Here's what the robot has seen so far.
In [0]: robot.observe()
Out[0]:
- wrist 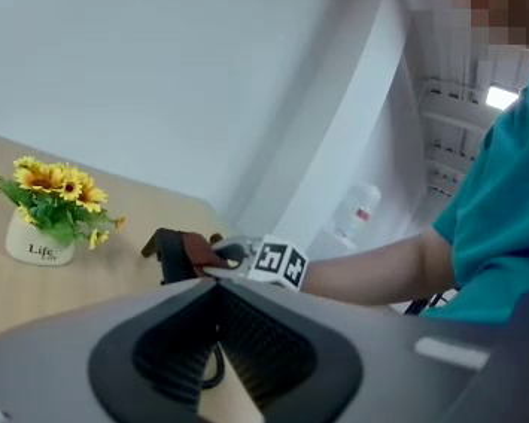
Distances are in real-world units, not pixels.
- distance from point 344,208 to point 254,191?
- Roughly 78.3 centimeters in a straight line.
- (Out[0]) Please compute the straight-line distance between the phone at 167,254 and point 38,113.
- Close to 68.6 centimeters.
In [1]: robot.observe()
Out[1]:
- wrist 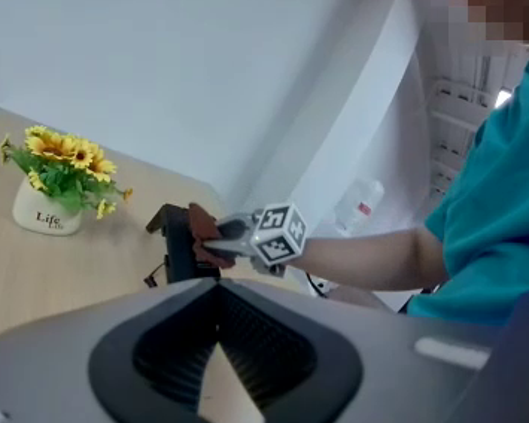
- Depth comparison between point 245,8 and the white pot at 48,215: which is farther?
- Point 245,8 is further.
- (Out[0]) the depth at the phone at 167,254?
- That's 41.3 centimeters.
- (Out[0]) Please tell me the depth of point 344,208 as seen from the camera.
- Roughly 171.4 centimeters.
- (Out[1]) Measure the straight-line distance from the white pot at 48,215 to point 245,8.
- approx 100.1 centimeters
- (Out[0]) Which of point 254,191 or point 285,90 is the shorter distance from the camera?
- I'd say point 285,90.
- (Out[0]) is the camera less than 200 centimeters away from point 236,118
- yes
